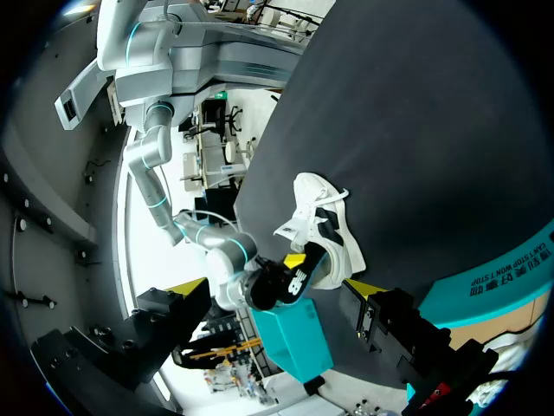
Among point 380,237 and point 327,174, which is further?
point 327,174

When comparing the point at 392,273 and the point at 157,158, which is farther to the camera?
the point at 157,158

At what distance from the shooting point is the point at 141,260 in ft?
8.46

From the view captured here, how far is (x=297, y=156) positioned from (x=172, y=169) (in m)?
3.85

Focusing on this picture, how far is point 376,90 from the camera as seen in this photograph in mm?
255

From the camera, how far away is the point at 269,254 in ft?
2.72

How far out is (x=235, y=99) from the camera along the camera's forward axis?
11.176 ft

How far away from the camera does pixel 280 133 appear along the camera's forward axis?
595mm

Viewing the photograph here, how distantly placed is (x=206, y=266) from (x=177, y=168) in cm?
221.0

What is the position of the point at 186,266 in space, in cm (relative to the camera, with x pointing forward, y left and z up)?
(290.7, 159.7, -96.6)

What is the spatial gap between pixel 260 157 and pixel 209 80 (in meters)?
0.45

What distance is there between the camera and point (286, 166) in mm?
595

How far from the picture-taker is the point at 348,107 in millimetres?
327

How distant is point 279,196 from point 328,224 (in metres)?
0.32

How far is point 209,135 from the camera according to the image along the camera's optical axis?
416.9cm

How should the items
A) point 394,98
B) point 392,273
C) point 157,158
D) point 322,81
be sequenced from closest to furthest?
point 394,98
point 392,273
point 322,81
point 157,158

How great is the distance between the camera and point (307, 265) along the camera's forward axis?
35.5 centimetres

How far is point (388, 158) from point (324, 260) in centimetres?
24.7

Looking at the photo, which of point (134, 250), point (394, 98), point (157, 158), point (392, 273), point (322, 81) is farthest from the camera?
point (134, 250)

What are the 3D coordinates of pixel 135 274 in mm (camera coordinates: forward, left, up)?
(2436, 2517, -1108)

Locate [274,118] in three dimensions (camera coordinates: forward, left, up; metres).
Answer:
(0.607, 0.003, 0.344)

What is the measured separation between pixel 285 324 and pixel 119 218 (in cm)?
348.2

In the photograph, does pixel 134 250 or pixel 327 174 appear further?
pixel 134 250
